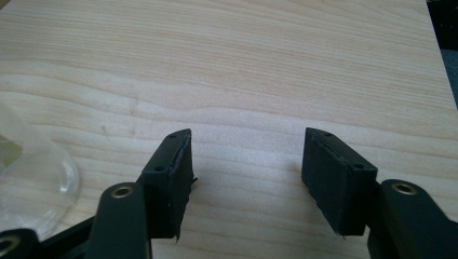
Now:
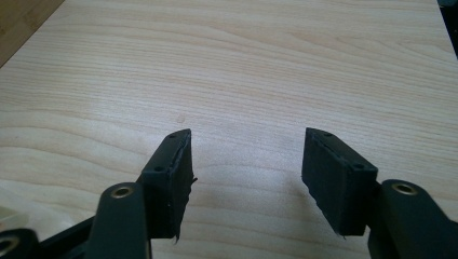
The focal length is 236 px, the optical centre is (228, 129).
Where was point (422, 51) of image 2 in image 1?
[401, 13]
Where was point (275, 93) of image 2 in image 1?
[262, 47]
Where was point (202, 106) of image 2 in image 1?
[192, 57]
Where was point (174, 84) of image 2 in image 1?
[165, 38]
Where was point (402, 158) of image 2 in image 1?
[376, 102]
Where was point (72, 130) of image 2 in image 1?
[64, 77]
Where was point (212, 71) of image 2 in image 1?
[202, 27]
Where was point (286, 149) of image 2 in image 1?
[271, 94]
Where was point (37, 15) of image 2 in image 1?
out of view
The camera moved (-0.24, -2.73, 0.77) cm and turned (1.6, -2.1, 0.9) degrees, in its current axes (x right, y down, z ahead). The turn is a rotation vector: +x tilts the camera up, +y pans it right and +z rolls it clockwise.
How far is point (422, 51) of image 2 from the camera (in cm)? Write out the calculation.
Match in image 1: (401, 13)
Lens distortion: small
Without the rotation = (401, 13) rotated by (-1.6, 2.1, -0.9) degrees = (410, 15)
Parallax in y = 15 - 51 = -36 px
Pixels from centre = 15 - 129 = -114 px
Depth = (focal length * move down - pixels from centre * move ahead) / parallax = (236 * (-2.73) - (-114) * 0.77) / (-36) = (-644.28 - (-87.78)) / (-36) = -556.5 / (-36) = 15.5 cm
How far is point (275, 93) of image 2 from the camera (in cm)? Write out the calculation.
Match in image 1: (262, 47)
Lens distortion: small
Without the rotation = (262, 47) rotated by (-1.6, 2.1, -0.9) degrees = (269, 53)
Parallax in y = 53 - 93 = -40 px
Pixels from centre = 53 - 129 = -76 px
Depth = (focal length * move down - pixels from centre * move ahead) / parallax = (236 * (-2.73) - (-76) * 0.77) / (-40) = (-644.28 - (-58.52)) / (-40) = -585.76 / (-40) = 14.6 cm
